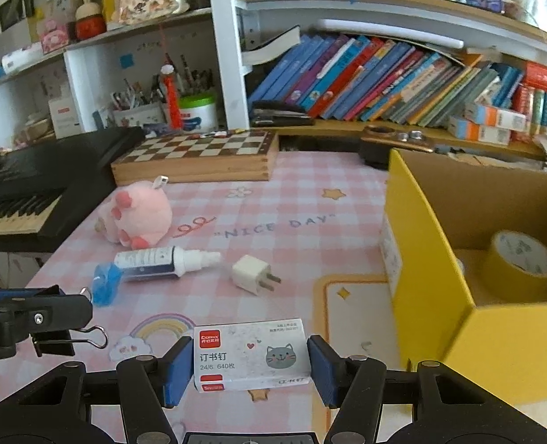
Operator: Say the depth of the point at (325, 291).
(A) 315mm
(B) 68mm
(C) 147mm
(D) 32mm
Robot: (A) 315mm
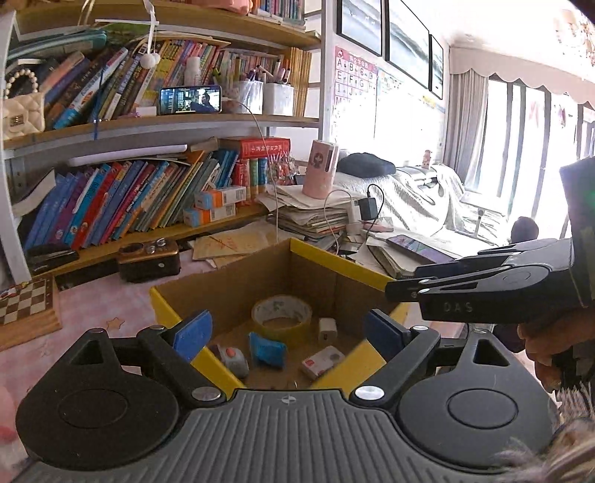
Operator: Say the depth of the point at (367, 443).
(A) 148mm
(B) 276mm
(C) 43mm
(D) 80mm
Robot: (C) 43mm
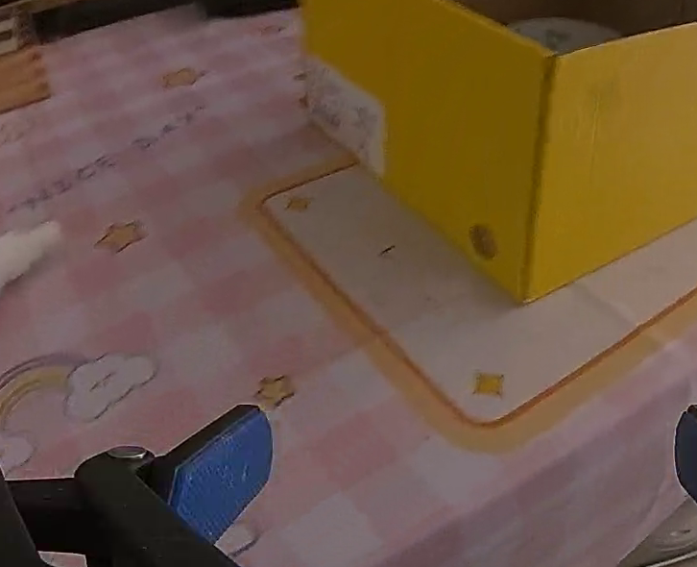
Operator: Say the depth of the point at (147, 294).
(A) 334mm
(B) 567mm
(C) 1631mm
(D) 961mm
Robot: (A) 334mm
